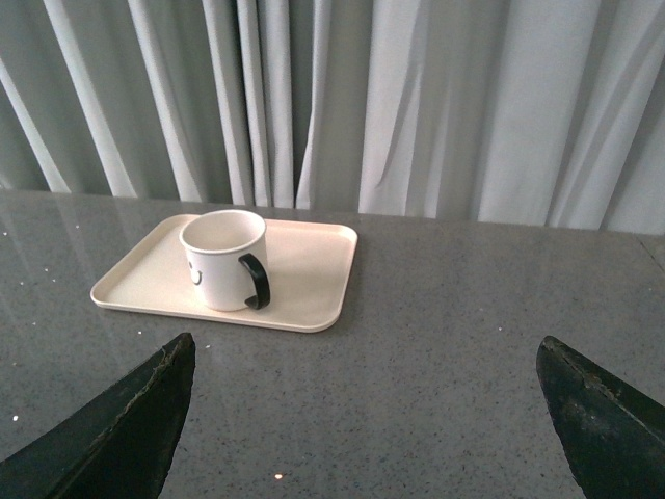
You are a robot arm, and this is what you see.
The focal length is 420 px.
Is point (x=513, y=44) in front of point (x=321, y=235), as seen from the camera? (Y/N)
Y
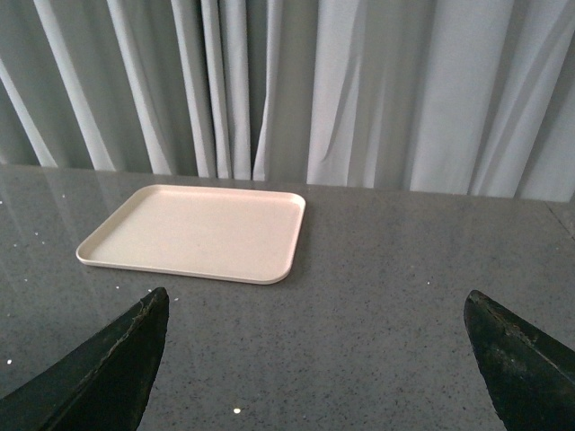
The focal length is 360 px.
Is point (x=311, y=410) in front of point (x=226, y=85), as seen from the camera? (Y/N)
Y
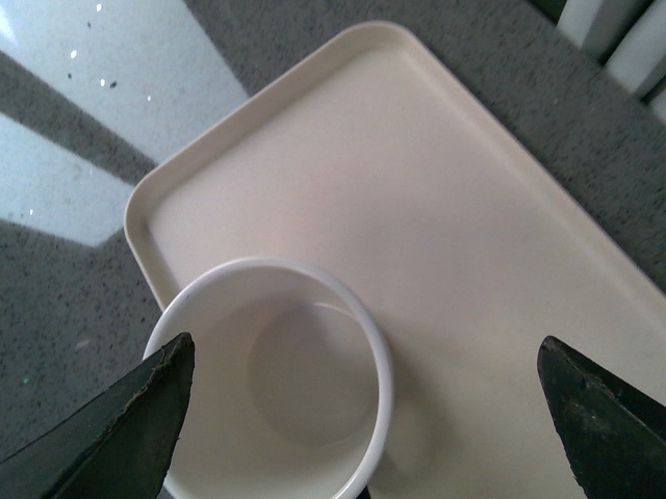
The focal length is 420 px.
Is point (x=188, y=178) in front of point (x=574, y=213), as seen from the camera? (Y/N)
N
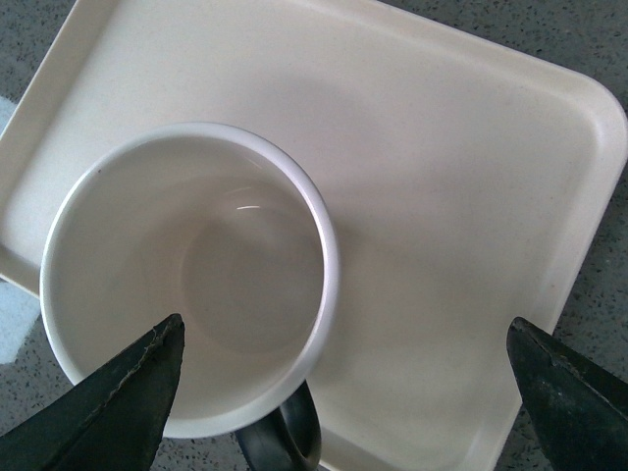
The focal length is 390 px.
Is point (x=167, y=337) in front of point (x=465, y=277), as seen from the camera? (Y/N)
Y
